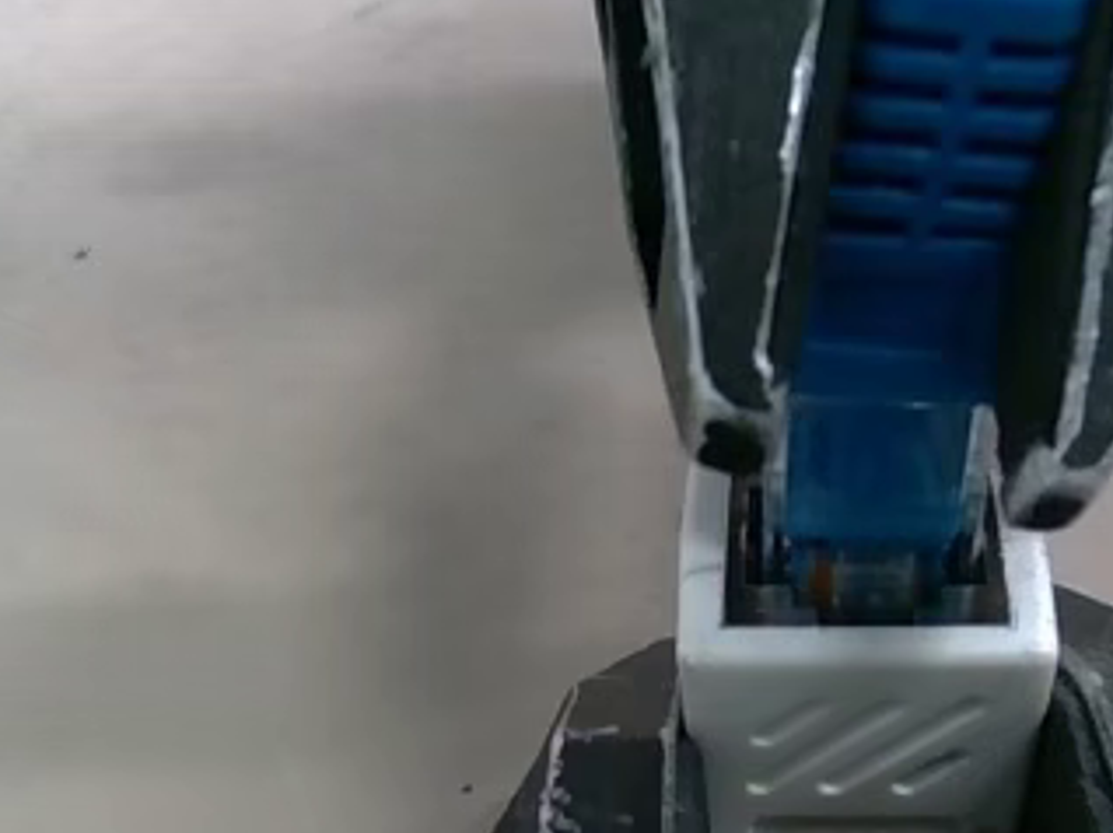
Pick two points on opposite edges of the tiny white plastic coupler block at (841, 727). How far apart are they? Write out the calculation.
Actual size ≈ 2.0 cm
Edges: (684, 721), (1034, 735)
Apparent size = √((1034 - 684)² + (735 - 721)²) = 350 px
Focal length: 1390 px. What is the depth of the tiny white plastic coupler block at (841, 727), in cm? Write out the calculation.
Depth = focal length × actual size / apparent size = 1390 × 2.0 / 350 = 7.9 cm
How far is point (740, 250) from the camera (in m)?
0.062
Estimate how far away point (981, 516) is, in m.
0.082
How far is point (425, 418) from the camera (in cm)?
13.3
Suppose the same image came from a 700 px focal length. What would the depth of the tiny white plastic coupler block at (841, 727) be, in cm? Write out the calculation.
Depth = focal length × actual size / apparent size = 700 × 2.0 / 350 = 4.0 cm
